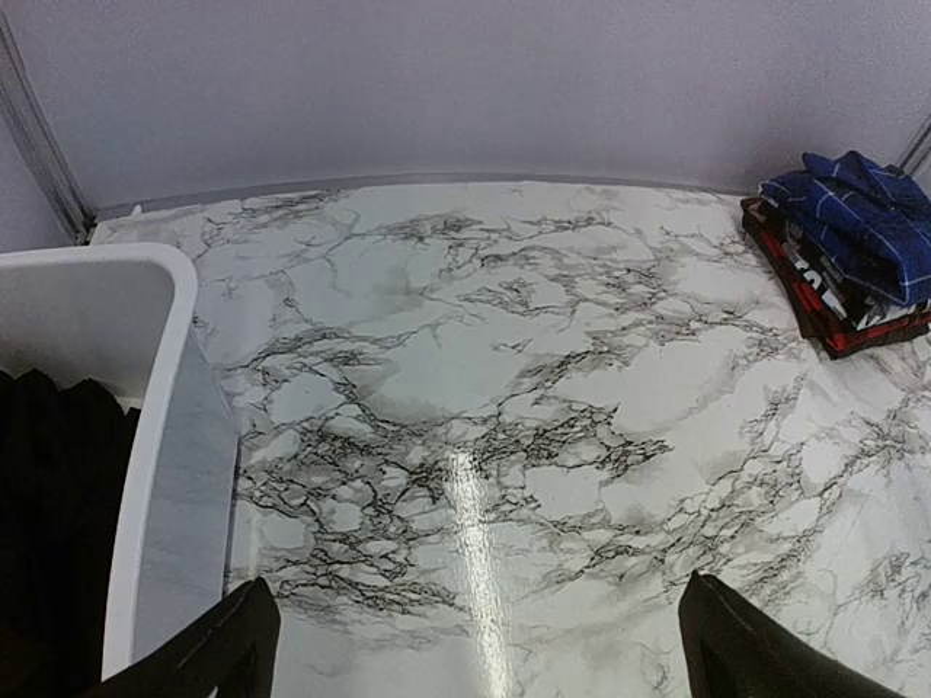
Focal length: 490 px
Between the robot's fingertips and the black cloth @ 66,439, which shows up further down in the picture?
In the picture, the robot's fingertips appear further down.
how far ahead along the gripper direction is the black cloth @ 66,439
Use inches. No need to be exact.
Moving straight along its axis, the tool tip reaches the level of the black cloth @ 66,439 after 6in.
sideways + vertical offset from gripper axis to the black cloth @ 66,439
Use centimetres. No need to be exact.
To line the gripper up with the black cloth @ 66,439 in its own frame, it should move 29cm to the left and 7cm down.
